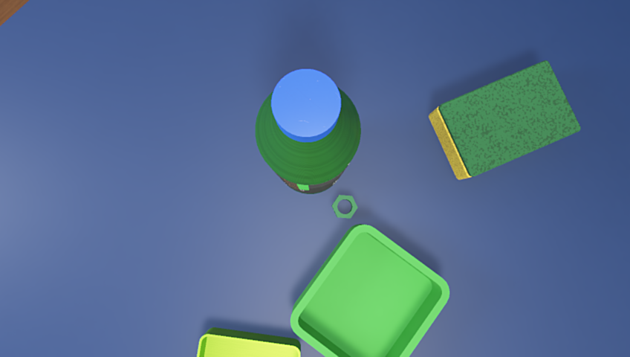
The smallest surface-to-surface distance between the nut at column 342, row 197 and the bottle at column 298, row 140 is 1.0 centimetres.
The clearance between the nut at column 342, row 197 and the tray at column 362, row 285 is 0.7 centimetres.
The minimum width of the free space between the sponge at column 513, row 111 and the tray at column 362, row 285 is 8.0 centimetres.
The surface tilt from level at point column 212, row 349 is 0 degrees.
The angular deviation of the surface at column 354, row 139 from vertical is 25 degrees.
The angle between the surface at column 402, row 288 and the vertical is 90 degrees.
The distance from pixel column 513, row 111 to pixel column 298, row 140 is 22.8 centimetres.
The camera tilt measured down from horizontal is 85 degrees.
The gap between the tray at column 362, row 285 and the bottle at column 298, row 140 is 3.9 centimetres.
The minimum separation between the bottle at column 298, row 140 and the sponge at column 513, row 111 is 8.2 centimetres.
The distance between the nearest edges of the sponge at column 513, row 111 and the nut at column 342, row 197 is 9.2 centimetres.
